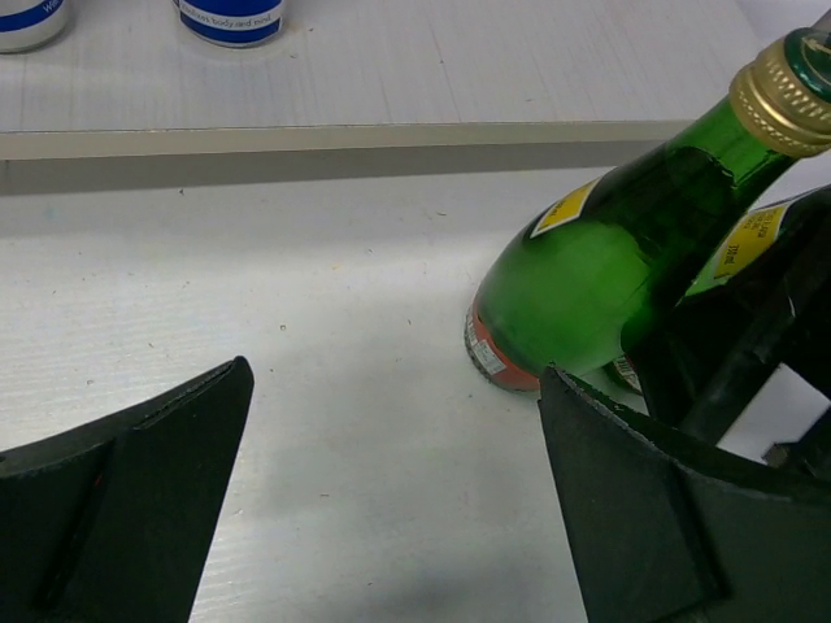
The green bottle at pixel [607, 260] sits 8.3 centimetres from the gripper's fingertips.
